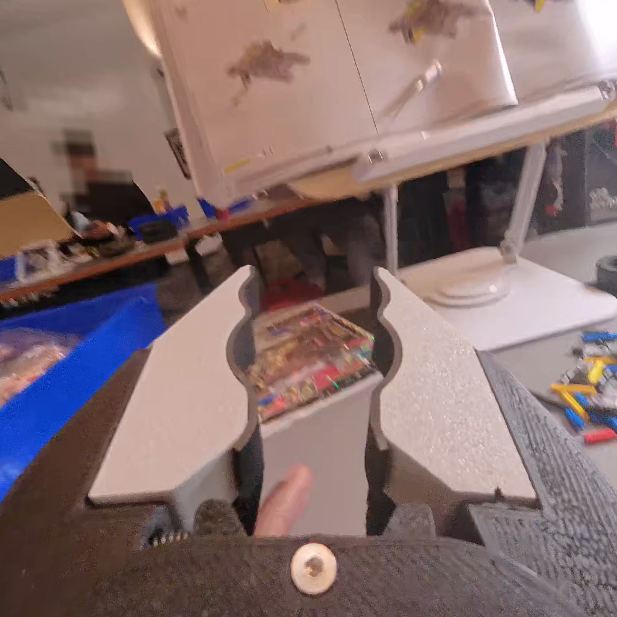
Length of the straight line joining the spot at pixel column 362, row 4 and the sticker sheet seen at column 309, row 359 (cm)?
30.0 cm.
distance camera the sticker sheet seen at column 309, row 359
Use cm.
37.0 cm.
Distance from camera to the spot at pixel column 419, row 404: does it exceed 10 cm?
Nope.
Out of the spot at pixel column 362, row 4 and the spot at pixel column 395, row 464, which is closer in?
The spot at pixel column 395, row 464.
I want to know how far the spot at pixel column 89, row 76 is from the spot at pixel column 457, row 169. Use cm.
385.2 cm.
